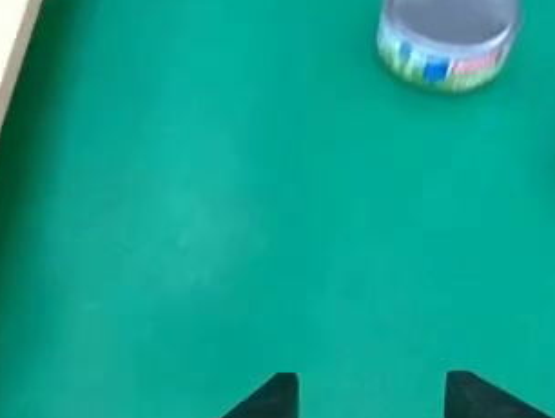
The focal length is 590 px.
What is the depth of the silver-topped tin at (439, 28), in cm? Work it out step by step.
Physical size ≈ 8.1 cm
Edges: (379, 28), (517, 28)
Size in the image = 517 − 379 = 138 px
Depth = focal length × physical size / size in the image = 590 × 8.1 / 138 = 34.6 cm
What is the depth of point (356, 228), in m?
0.32
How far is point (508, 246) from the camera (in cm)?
31.9
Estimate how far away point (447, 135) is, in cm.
35.2
